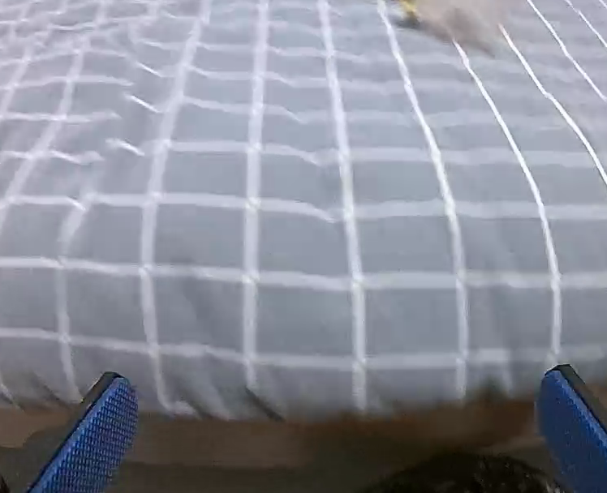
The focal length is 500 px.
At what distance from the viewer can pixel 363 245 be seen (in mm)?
229

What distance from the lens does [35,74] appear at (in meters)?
0.32

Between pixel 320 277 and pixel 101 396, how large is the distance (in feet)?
0.44

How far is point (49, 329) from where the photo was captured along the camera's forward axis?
0.22 m

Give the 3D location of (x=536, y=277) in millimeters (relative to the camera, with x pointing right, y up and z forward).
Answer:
(110, -15, 219)

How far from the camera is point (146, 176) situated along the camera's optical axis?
0.24 meters

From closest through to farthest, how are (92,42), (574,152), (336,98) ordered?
(574,152), (336,98), (92,42)

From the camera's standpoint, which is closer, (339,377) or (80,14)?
(339,377)

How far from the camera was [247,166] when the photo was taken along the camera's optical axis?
249 mm

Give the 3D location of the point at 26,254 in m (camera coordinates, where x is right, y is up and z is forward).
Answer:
(-0.142, -0.004, 0.228)

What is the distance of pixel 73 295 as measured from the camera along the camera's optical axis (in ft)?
0.73

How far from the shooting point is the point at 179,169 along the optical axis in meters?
0.25

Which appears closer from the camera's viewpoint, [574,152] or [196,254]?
[196,254]

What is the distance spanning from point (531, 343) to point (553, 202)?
0.243 ft

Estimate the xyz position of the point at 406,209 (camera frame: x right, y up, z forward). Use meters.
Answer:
(0.050, 0.018, 0.237)

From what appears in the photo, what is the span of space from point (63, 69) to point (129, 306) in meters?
0.21

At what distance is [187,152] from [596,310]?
0.22 metres

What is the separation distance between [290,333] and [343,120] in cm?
13.0

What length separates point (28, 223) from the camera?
23.6 centimetres

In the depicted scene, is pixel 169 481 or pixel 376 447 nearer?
pixel 376 447

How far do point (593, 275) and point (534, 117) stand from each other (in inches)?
4.41

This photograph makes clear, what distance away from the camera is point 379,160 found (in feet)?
0.84

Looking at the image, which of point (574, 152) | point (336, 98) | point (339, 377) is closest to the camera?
point (339, 377)
